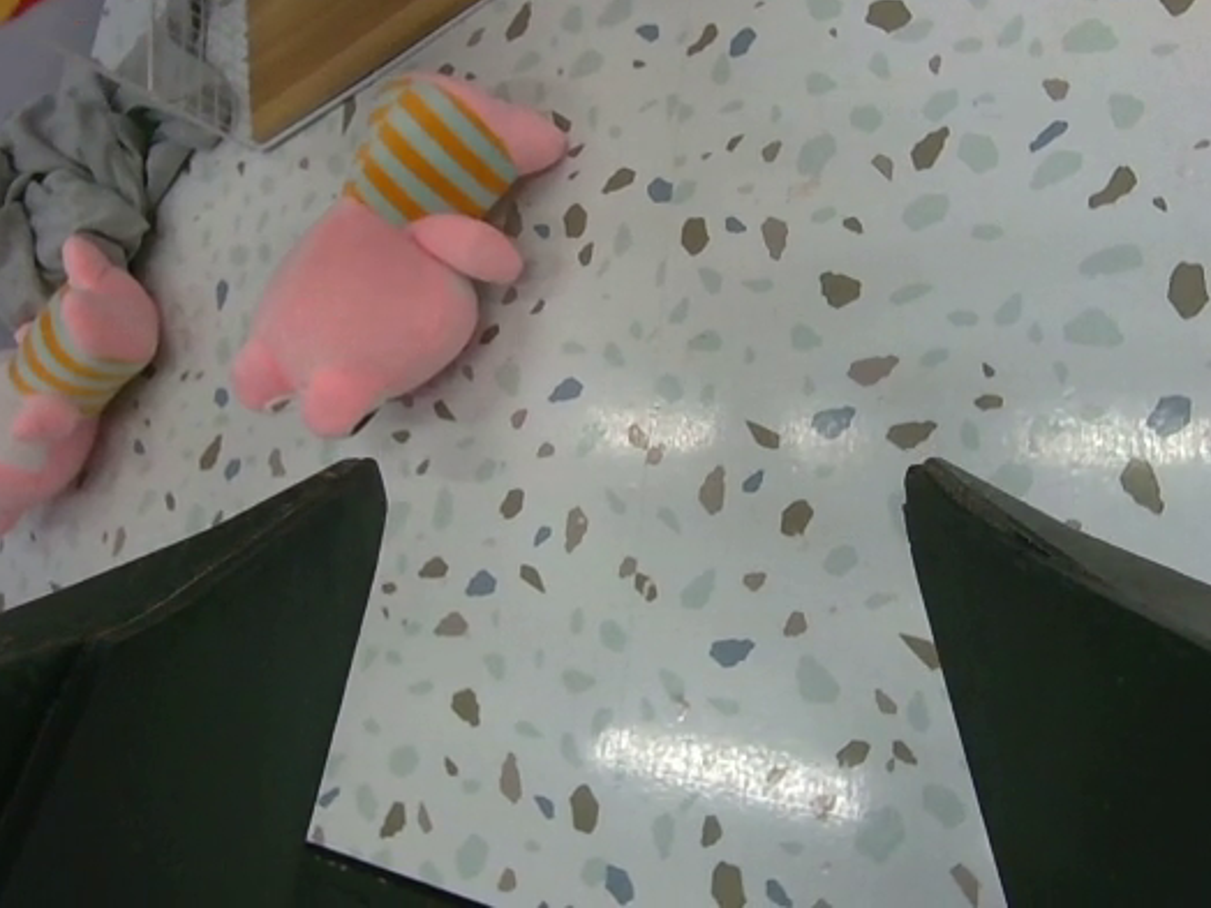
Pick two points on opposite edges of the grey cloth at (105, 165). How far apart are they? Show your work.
True span ≈ 11.6 cm
Endpoints: (45, 96), (153, 220)
Span in pixels = √((153 - 45)² + (220 - 96)²) = 164 px
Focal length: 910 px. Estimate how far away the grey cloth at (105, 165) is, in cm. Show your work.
Distance from the camera = focal length × true span / span in pixels = 910 × 11.6 / 164 = 64.4 cm
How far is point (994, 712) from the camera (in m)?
0.11
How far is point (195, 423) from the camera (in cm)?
58.4
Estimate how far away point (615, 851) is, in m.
0.38
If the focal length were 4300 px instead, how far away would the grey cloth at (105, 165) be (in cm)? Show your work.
Distance from the camera = focal length × true span / span in pixels = 4300 × 11.6 / 164 = 304.1 cm
